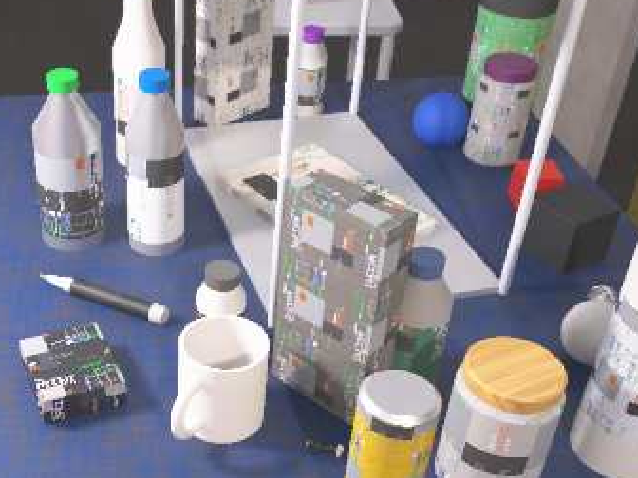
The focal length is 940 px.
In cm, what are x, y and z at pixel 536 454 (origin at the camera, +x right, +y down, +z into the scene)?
(15.1, 15.3, 68.8)

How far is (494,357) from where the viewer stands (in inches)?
27.20

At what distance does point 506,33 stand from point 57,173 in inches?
22.38

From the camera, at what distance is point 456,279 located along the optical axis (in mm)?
962

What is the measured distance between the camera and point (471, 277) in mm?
967

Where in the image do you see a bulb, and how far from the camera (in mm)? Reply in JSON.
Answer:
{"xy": [589, 325], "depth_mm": 847}

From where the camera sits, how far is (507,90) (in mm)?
1117

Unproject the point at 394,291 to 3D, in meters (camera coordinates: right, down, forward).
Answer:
(0.055, 0.040, 0.723)

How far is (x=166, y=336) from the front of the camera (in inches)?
33.63

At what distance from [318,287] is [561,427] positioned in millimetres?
240

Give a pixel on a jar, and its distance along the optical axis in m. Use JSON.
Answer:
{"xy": [500, 109], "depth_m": 1.130}

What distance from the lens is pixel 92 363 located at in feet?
2.532

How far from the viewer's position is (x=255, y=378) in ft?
2.383

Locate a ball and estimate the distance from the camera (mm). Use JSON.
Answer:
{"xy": [441, 120], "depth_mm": 1167}

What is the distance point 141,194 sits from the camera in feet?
3.030
